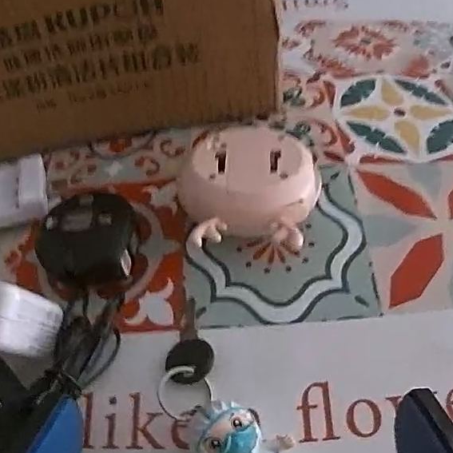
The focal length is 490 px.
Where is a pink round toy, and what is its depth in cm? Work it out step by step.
Position in the image: (249, 183)
Endpoints: (177, 188), (319, 188)
Apparent span = 319 − 177 = 142 px
Physical span ≈ 6.7 cm
Distance = focal length × physical span ÷ apparent span = 490 × 6.7 ÷ 142 = 23.1 cm
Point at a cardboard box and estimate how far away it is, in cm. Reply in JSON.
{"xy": [111, 6], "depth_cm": 22.6}
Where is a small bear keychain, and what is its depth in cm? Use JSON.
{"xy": [227, 439], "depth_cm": 16.4}
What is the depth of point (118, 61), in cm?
25.4
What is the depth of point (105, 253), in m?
0.221
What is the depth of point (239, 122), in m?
0.302
